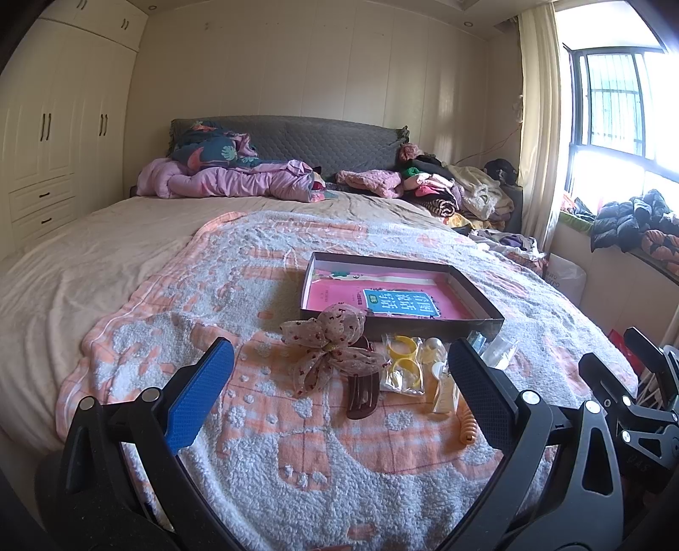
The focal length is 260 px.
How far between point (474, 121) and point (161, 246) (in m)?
2.973

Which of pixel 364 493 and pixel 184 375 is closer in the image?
pixel 184 375

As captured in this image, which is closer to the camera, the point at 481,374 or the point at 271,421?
the point at 481,374

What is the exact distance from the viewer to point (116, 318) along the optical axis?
27.8 cm

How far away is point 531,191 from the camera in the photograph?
61.49 inches

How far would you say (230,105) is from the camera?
1.959 m

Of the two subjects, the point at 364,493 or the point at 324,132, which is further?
the point at 324,132

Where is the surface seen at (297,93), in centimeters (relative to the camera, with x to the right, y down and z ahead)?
(-38.3, -164.1, 200.6)

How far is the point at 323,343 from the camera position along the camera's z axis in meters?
0.264

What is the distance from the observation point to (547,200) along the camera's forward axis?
140.2 centimetres

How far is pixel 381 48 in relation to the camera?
73.61 inches

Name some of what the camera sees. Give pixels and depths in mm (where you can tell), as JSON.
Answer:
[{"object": "beige fabric bow", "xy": [331, 343], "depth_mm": 269}, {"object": "shallow dark box", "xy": [433, 328], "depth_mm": 328}, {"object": "clear bag", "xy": [405, 364]}]

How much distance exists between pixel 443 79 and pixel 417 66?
12.15 inches

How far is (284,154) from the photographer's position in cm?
202.1

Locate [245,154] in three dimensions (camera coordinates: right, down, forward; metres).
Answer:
(-0.596, -0.733, 1.481)

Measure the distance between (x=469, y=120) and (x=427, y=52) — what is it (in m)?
0.872

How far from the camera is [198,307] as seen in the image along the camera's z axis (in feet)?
1.170

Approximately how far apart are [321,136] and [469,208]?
1.341 metres
